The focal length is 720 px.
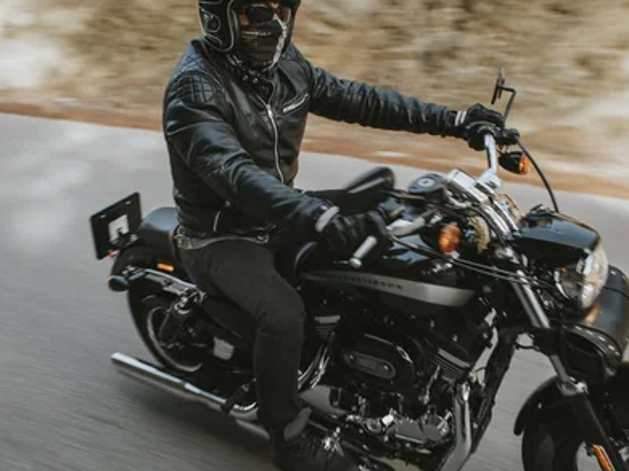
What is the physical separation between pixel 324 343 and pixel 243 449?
0.67 metres

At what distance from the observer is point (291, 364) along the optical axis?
2414mm

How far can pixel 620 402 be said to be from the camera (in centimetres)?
211

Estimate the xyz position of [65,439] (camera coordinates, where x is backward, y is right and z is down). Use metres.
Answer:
(-2.92, -1.03, 0.84)

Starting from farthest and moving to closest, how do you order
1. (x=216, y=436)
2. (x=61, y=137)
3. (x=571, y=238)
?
(x=61, y=137)
(x=216, y=436)
(x=571, y=238)

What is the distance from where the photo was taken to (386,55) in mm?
8851

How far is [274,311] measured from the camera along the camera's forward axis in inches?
92.7

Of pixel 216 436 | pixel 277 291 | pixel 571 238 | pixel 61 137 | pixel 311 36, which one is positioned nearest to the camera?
pixel 571 238

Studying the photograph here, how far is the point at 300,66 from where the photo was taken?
9.33ft

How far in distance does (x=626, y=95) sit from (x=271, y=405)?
5999 mm

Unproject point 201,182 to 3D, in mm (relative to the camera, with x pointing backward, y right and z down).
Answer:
(-2533, -399, -187)

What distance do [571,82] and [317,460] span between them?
6.12 m

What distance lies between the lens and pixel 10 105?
29.1 feet

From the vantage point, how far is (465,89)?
8.02m

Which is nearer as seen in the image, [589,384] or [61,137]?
[589,384]

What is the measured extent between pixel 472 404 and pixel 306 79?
1391mm

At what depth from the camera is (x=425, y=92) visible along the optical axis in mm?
8232

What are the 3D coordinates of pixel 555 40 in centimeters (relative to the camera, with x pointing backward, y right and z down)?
(-785, 259, -209)

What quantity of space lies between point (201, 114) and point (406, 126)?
969 millimetres

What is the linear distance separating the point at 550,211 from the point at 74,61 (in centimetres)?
973

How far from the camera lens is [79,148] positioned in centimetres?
636

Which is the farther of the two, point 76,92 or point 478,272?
point 76,92

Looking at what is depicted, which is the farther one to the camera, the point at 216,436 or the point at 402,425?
the point at 216,436
